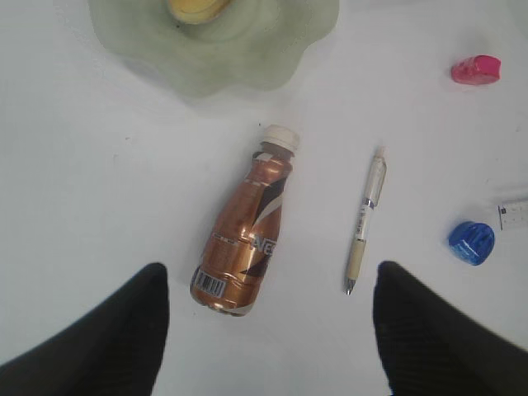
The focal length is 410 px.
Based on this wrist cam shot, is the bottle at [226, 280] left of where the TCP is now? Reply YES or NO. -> YES
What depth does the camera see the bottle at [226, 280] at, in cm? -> 32.9 cm
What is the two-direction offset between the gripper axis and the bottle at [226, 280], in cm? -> left 3.4 cm, down 11.8 cm
